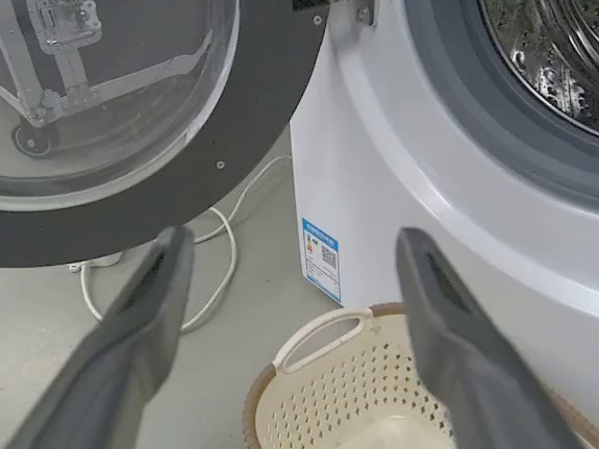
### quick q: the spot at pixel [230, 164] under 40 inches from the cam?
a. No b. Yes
b

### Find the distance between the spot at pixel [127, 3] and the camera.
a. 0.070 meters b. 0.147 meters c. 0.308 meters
c

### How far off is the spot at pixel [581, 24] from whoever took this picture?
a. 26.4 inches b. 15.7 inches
a

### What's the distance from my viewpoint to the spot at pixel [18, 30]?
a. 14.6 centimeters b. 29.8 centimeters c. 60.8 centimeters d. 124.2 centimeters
b

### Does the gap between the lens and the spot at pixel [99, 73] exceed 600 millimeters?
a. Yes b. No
b

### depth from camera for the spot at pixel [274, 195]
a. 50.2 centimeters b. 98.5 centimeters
b

